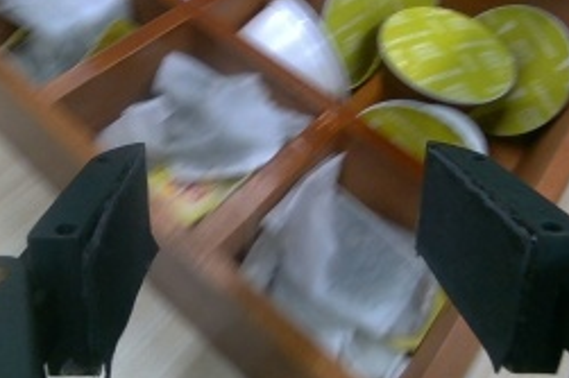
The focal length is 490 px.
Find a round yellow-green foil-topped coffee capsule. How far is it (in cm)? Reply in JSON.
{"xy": [447, 57], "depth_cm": 19.1}
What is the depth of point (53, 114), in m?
0.138
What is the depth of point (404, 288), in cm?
13.6
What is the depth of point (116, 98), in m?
0.161
